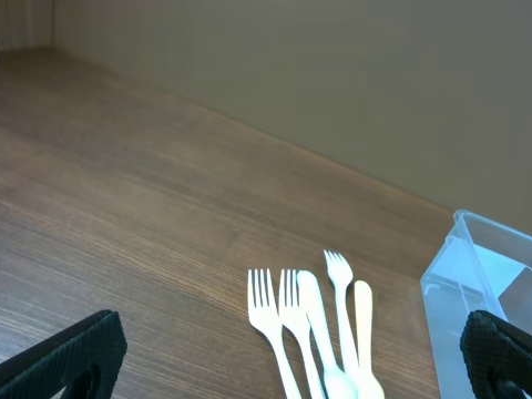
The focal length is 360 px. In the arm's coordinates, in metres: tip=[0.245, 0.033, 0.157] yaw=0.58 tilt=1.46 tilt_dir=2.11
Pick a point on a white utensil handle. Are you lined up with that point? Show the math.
White utensil handle: pixel (364, 292)
Where the gripper would land if lowered straight down: below the picture
Error right in the picture ≈ 0.132 m
Error up in the picture ≈ 0.198 m
Picture right, in the arm's axes = (cos(yaw), sin(yaw)) = (cos(0.58), sin(0.58)) = (0.836, 0.548)
Picture up, in the arm's axes = (-sin(yaw), cos(yaw)) = (-0.548, 0.836)
Move = error right × picture right + error up × picture up = 0.132 × (0.836, 0.548) + 0.198 × (-0.548, 0.836) = (0.002, 0.238) m
Goal = tip + move = (0.245, 0.033) + (0.002, 0.238) = (0.247, 0.271) m
Length of the move = √(0.002² + 0.238²) = 0.238 m
Lined up (within 0.02 m)? 0.238 ≥ 0.02, so no
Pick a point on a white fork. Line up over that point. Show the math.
White fork: pixel (265, 320)
Where the gripper would land if lowered straight down: below the picture
Error right in the picture ≈ 0.033 m
Error up in the picture ≈ 0.138 m
Picture right, in the arm's axes = (cos(yaw), sin(yaw)) = (cos(0.58), sin(0.58)) = (0.836, 0.548)
Picture up, in the arm's axes = (-sin(yaw), cos(yaw)) = (-0.548, 0.836)
Move = error right × picture right + error up × picture up = 0.033 × (0.836, 0.548) + 0.138 × (-0.548, 0.836) = (-0.048, 0.133) m
Goal = tip + move = (0.245, 0.033) + (-0.048, 0.133) = (0.197, 0.166) m
Length of the move = √((-0.048)² + 0.133²) = 0.141 m
Lined up to begin with (within 0.02 m)? 0.141 ≥ 0.02, so no
